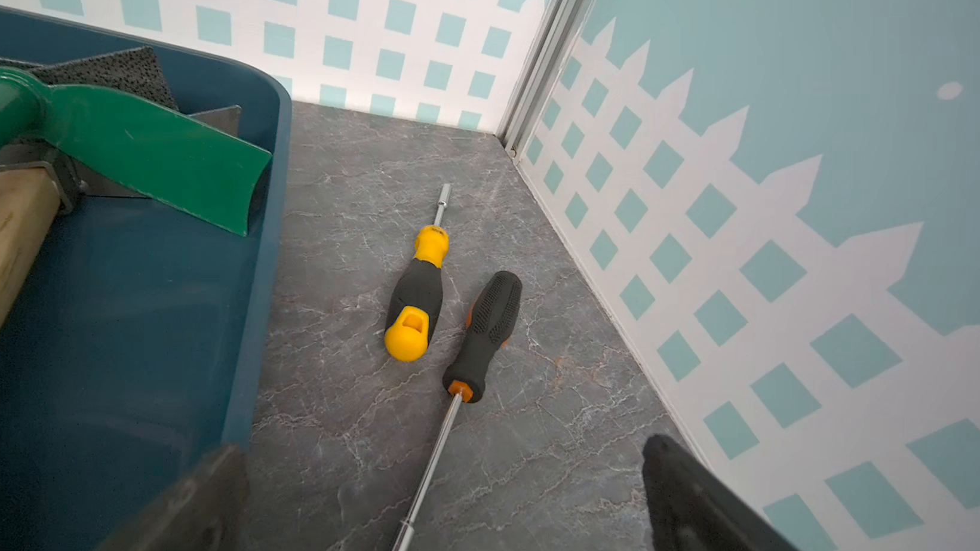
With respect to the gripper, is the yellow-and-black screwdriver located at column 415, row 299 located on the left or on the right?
left
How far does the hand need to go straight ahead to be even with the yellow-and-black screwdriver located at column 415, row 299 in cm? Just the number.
14.2
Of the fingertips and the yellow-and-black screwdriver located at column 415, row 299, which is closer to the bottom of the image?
the fingertips
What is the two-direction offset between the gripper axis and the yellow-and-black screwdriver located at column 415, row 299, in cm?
left by 1.7; down by 4.4
